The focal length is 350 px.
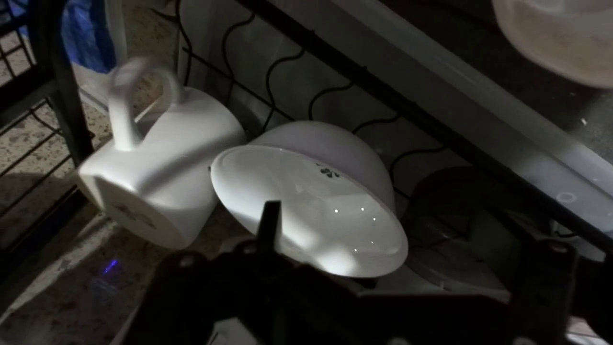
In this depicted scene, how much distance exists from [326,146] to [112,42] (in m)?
0.189

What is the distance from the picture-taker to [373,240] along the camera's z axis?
0.275 m

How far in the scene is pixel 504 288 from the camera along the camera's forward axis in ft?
0.861

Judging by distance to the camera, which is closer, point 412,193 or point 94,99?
point 412,193

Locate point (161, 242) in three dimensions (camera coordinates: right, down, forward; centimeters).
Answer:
(-12.1, 5.6, 28.7)

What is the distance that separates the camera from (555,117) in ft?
0.777

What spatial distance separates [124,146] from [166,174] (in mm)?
33

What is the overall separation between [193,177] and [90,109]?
0.637 feet

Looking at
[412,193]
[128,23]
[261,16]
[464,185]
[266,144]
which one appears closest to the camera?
[261,16]

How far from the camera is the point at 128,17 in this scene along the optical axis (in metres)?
0.352

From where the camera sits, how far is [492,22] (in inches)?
8.30

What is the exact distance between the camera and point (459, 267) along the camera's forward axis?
292 mm

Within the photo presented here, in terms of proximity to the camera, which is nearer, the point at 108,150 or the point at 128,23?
the point at 108,150

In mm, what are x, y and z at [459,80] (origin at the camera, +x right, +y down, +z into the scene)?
(87, -54, 205)

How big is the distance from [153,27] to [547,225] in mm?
373

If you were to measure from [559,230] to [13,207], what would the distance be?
0.456 meters

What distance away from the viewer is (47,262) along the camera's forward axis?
31.8cm

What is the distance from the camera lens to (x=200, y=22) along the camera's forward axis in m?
0.237

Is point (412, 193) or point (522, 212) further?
point (412, 193)

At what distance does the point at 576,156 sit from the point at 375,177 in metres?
0.121

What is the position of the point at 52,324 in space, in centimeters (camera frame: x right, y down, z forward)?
(-22.4, 13.2, 30.8)

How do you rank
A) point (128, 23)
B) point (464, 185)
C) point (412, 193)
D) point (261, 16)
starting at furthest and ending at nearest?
point (128, 23) > point (412, 193) > point (464, 185) > point (261, 16)

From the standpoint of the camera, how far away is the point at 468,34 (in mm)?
221
